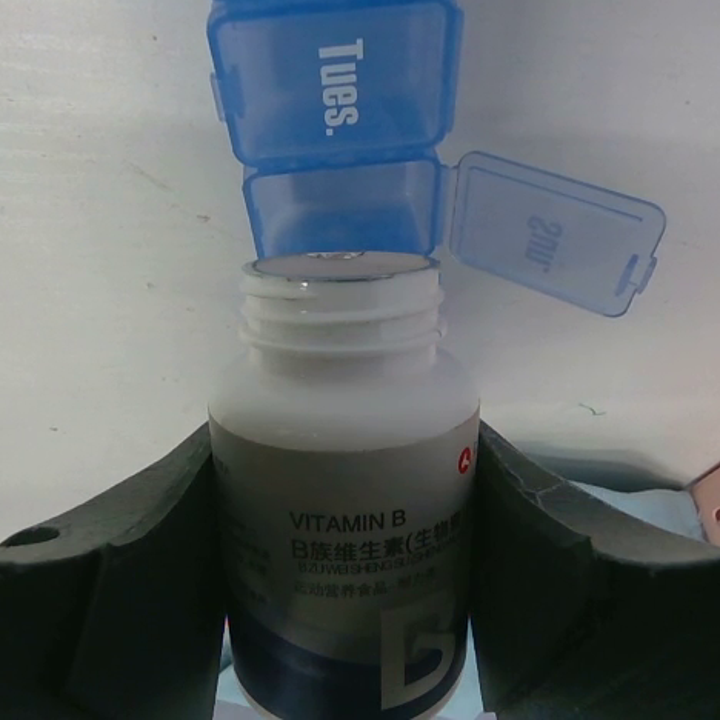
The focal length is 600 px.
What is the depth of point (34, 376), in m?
0.180
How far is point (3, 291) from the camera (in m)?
0.152
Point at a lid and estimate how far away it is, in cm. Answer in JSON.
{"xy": [560, 236], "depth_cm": 11.1}
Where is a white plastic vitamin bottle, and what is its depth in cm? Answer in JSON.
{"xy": [345, 420], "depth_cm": 9.4}
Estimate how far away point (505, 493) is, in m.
0.095
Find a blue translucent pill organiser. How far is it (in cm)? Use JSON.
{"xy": [337, 73], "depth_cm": 9.5}
